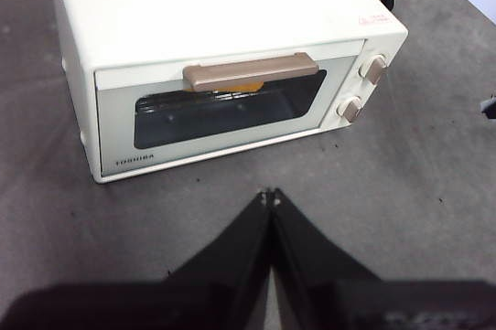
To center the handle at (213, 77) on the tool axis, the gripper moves 5.2 cm to the left and 2.4 cm down.
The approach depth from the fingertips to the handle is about 25.5 cm.
